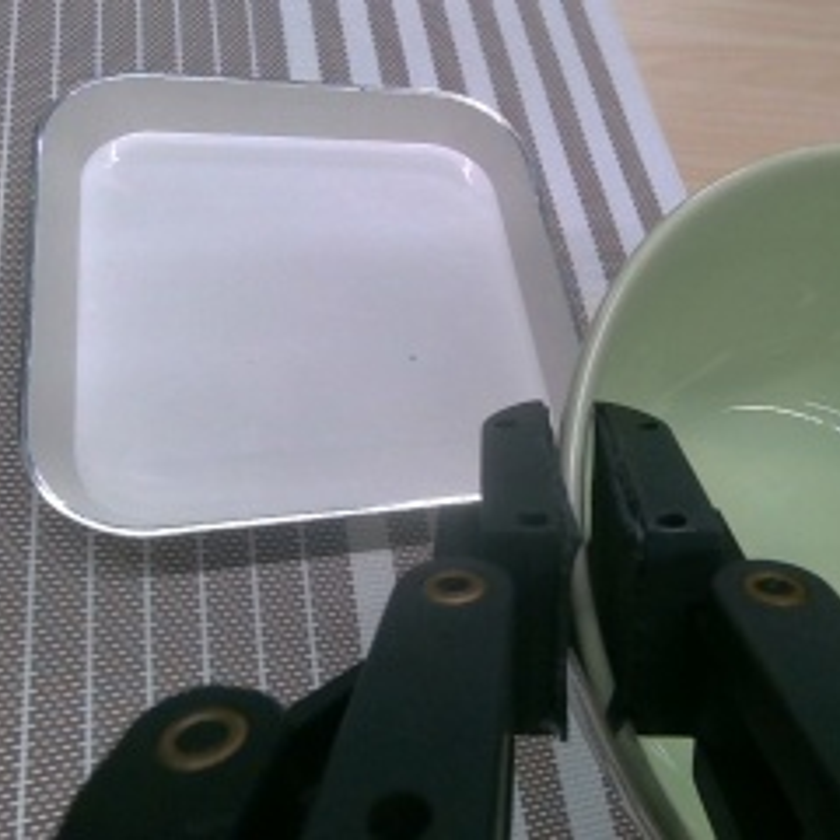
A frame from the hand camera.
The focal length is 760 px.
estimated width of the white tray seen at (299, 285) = 155 mm
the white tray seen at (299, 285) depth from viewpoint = 235 mm
